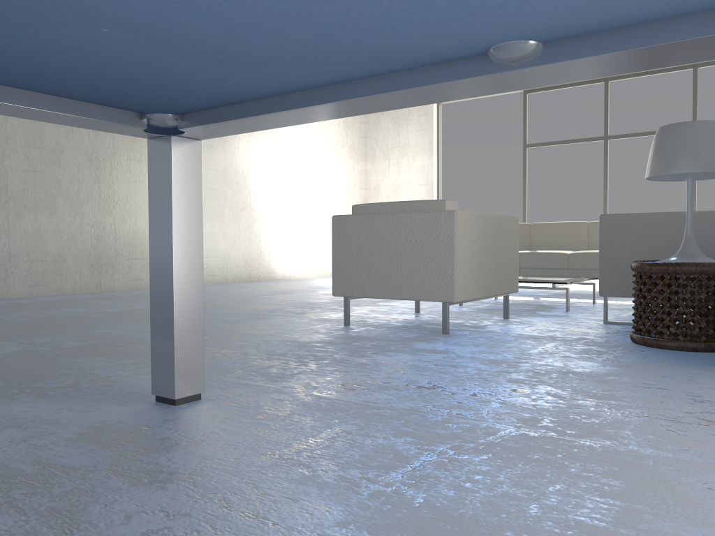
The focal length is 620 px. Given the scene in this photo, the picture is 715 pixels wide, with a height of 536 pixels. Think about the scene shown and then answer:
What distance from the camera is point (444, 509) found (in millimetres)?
995

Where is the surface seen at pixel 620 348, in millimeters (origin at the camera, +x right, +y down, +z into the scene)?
(1078, 331, 2540)

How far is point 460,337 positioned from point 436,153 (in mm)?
6347

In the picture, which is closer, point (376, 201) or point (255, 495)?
point (255, 495)

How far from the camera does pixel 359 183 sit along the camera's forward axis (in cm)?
940

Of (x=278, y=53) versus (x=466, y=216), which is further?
(x=466, y=216)

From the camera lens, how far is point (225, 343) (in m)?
2.72

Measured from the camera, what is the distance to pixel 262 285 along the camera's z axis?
22.7ft

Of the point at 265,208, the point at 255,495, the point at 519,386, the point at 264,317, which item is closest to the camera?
the point at 255,495

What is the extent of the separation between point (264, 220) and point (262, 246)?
1.07 ft

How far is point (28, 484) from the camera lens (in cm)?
111

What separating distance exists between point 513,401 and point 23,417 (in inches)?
49.8

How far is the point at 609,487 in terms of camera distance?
1.08 metres

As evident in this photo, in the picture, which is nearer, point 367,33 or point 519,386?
point 367,33

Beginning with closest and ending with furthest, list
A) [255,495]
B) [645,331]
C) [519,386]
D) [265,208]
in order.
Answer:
[255,495]
[519,386]
[645,331]
[265,208]

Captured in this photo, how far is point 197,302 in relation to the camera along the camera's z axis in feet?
5.56

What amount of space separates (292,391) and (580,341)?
1.49 meters

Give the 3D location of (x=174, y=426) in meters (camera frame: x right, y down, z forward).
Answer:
(-0.43, 0.37, 1.46)

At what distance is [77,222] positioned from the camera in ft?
18.8

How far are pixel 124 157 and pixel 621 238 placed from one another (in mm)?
4785

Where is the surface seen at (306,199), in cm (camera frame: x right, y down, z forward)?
(-69, -92, 841)

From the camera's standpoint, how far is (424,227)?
301 centimetres

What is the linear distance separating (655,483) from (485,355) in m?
1.30
